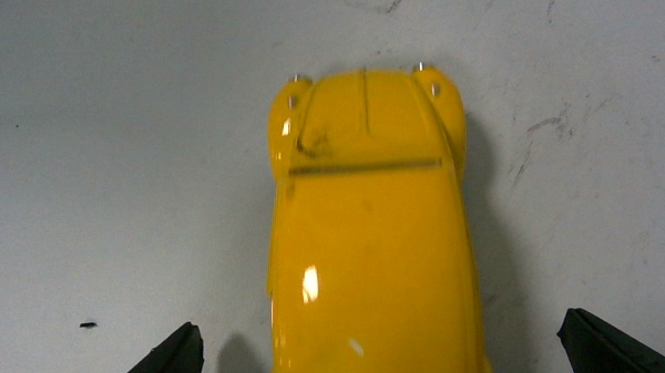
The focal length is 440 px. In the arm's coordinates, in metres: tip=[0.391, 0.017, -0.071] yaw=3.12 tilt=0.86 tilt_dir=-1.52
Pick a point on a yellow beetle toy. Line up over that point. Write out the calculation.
Yellow beetle toy: at (367, 291)
Spot straight below the gripper: (363, 327)
Gap right in the image: about 0.001 m
Gap up in the image: about 0.004 m
Image right, in the arm's axes = (cos(yaw), sin(yaw)) = (cos(3.12), sin(3.12)) = (-1.000, 0.022)
Image up, in the arm's axes = (-sin(yaw), cos(yaw)) = (-0.022, -1.000)
Move = gap right * image right + gap up * image up = 0.001 * (-1.000, 0.022) + 0.004 * (-0.022, -1.000) = (-0.001, -0.004) m
New position = tip + move = (0.391, 0.017) + (-0.001, -0.004) = (0.390, 0.013) m
Length of the move = sqrt((-0.001)^2 + (-0.004)^2) = 0.004 m
Already lined up (within 0.02 m)? 0.004 < 0.02, so yes
